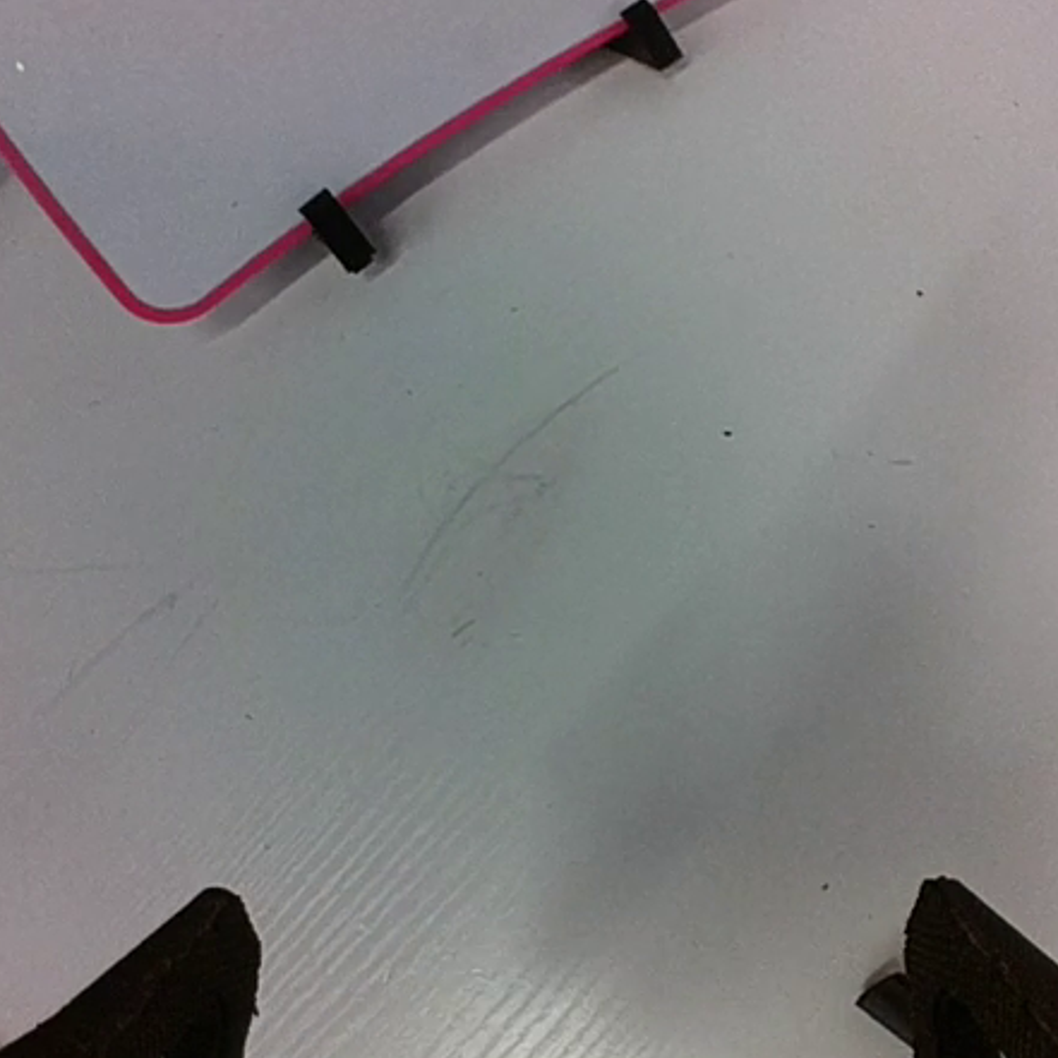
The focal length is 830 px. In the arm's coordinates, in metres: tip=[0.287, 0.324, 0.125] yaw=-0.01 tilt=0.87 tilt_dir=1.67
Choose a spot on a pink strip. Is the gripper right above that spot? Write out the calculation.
Pink strip: at (164, 315)
Going straight down, the gripper lands at: (654, 890)
Gap right in the image ≈ -0.171 m
Gap up in the image ≈ 0.191 m
Image right, in the arm's axes = (cos(yaw), sin(yaw)) = (cos(-0.01), sin(-0.01)) = (1.000, -0.010)
Image up, in the arm's axes = (-sin(yaw), cos(yaw)) = (0.010, 1.000)
Move = gap right × image right + gap up × image up = -0.171 × (1.000, -0.010) + 0.191 × (0.010, 1.000) = (-0.169, 0.193) m
Goal = tip + move = (0.287, 0.324) + (-0.169, 0.193) = (0.118, 0.517) m
Length of the move = √((-0.169)² + 0.193²) = 0.257 m
Lined up (within 0.02 m)? 0.257 ≥ 0.02, so no
